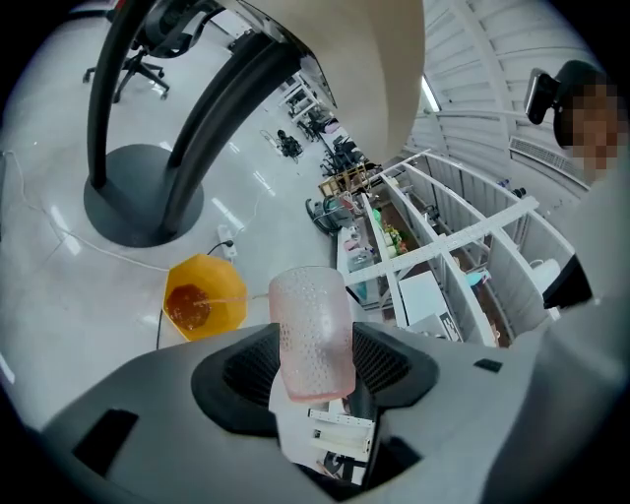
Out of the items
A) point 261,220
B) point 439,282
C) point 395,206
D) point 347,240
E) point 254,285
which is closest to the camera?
point 254,285

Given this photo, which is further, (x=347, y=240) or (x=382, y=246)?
(x=347, y=240)

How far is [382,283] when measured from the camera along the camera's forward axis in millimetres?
1625

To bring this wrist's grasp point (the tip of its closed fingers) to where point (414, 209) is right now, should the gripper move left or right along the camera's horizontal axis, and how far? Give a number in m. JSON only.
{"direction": "right", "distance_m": 0.972}

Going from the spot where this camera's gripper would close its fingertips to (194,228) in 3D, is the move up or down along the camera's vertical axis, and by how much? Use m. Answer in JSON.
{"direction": "up", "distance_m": 0.159}

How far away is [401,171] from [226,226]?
295.0cm

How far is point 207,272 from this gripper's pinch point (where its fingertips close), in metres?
0.41

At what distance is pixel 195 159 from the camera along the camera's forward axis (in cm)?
26.2

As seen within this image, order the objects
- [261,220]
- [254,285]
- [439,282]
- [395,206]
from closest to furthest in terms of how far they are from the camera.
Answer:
[254,285]
[261,220]
[439,282]
[395,206]

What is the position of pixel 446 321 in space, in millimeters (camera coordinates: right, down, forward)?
(167, 91, 146)

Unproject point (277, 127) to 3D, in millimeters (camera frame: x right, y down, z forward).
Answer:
(-649, -1999, 1944)

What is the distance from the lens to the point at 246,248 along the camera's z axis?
804 mm

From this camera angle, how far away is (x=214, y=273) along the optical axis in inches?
14.66

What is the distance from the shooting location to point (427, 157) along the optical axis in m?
1.92

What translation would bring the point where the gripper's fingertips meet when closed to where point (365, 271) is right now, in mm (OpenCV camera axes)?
(401, 115, 1112)

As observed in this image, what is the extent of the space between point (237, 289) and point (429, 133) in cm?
511.2

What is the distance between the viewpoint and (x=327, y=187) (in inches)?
95.83

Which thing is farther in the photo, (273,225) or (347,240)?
(347,240)

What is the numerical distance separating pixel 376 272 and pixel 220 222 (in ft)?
3.71

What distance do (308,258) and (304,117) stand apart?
4275 mm

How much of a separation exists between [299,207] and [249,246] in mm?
881

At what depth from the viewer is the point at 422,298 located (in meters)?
0.83

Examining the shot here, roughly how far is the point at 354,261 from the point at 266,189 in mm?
1115

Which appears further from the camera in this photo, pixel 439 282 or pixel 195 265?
pixel 439 282

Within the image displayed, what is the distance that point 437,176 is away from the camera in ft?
6.47

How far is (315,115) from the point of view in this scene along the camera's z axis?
2891 mm

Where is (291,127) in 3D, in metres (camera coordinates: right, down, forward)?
(-0.555, -2.699, 2.661)
